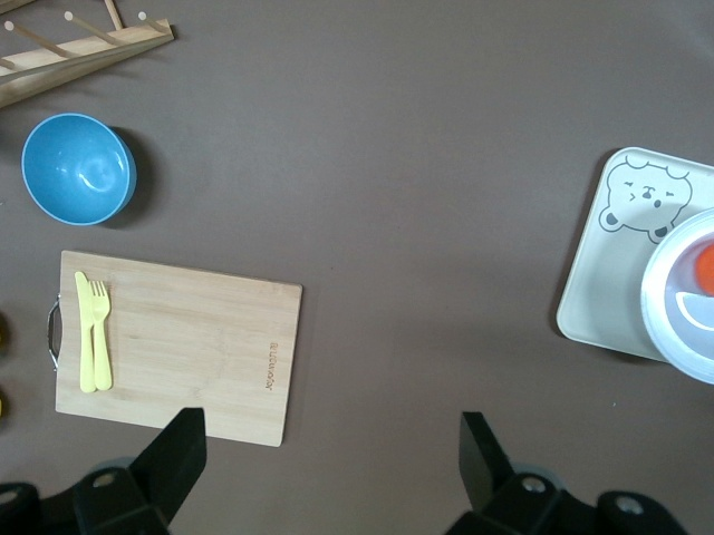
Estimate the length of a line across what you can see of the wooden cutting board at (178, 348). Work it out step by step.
True size: about 32.6 cm
Opposite edges: (62, 331), (292, 366)
Size in pixels = sqrt((292 - 62)^2 + (366 - 331)^2) = 233 px
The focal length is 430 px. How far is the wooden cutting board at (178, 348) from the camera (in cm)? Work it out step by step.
Depth = focal length * true size / size in pixels = 430 * 32.6 / 233 = 60.2 cm
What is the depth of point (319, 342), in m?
0.609
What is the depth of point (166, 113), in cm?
56.4
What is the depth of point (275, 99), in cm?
55.9
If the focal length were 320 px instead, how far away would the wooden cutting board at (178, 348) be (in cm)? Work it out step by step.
Depth = focal length * true size / size in pixels = 320 * 32.6 / 233 = 44.8 cm
